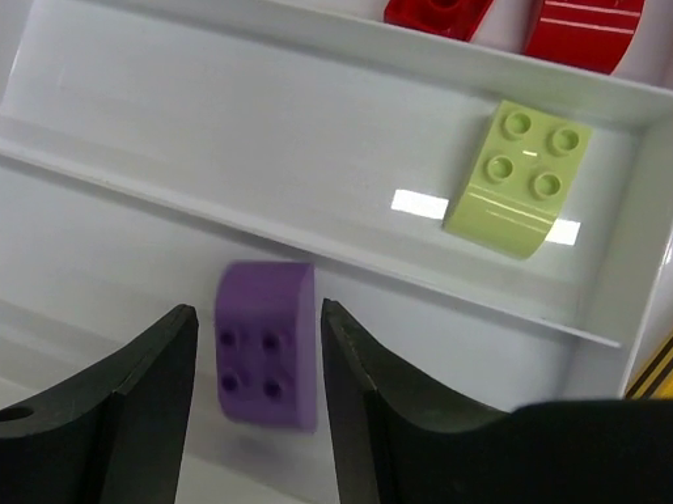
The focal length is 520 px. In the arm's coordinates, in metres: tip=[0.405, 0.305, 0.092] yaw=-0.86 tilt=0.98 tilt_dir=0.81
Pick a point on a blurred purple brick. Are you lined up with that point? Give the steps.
Blurred purple brick: pixel (266, 346)
Going straight down, the gripper lands at: (274, 311)
Gap right in the picture ~ -0.003 m
Gap up in the picture ~ -0.012 m
Picture right, in the arm's axes = (cos(yaw), sin(yaw)) = (cos(-0.86), sin(-0.86)) = (0.652, -0.758)
Picture up, in the arm's axes = (-sin(yaw), cos(yaw)) = (0.758, 0.652)
Move = gap right * picture right + gap up * picture up = -0.003 * (0.652, -0.758) + (-0.012) * (0.758, 0.652) = (-0.011, -0.006) m
Target = tip + move = (0.405, 0.305) + (-0.011, -0.006) = (0.394, 0.299) m
Length of the move = sqrt((-0.011)**2 + (-0.006)**2) = 0.013 m
Lined up (within 0.02 m)? 0.013 < 0.02, so yes
